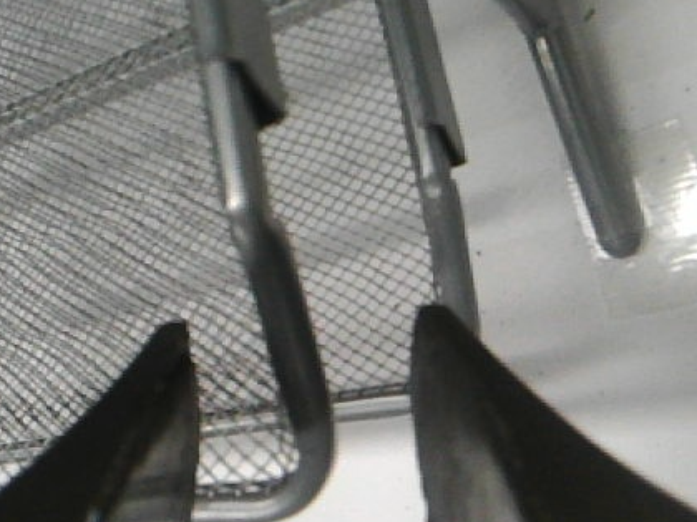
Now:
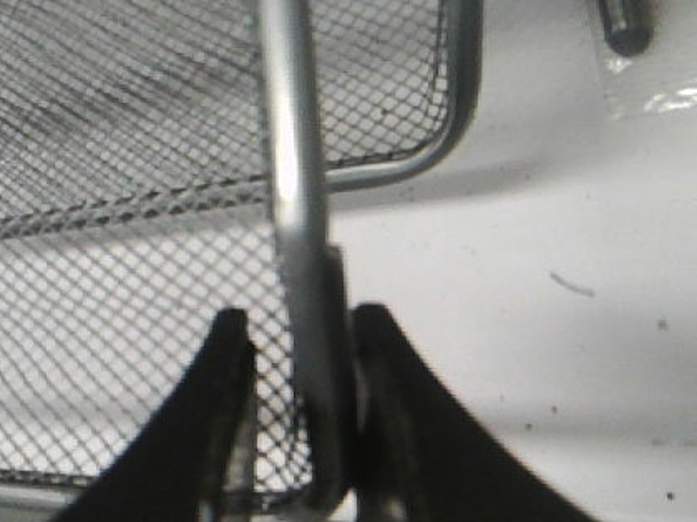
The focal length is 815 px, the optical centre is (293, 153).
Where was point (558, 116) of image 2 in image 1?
[560, 313]
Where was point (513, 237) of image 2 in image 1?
hidden
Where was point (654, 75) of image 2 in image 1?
[646, 274]
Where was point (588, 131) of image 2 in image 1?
[590, 328]
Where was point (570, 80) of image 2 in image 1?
[566, 277]
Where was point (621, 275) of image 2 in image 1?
hidden
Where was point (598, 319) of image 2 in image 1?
out of view
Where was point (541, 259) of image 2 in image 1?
hidden
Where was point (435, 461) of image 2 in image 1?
on the gripper
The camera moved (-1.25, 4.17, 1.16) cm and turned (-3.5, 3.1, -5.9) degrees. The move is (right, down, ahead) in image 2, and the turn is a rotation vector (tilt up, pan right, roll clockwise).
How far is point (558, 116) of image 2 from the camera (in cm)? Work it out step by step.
Same point in image 1: (560, 313)
Lens distortion: small
With the camera's turn undone = (560, 313) rotated by (3.5, -3.1, 5.9) degrees = (495, 283)
Shift in y = 283 - 116 = 167 px
Pixels from centre = 283 - 153 = 130 px
Depth = (focal length * move down - pixels from centre * move ahead) / shift = (815 * 4.17 - 130 * 1.16) / 167 = (3398.55 - 150.8) / 167 = 3247.75 / 167 = 19.4 cm
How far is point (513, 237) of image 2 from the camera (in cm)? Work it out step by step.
Same point in image 1: hidden, so can't triangulate
Depth by eye: about 20.0 cm
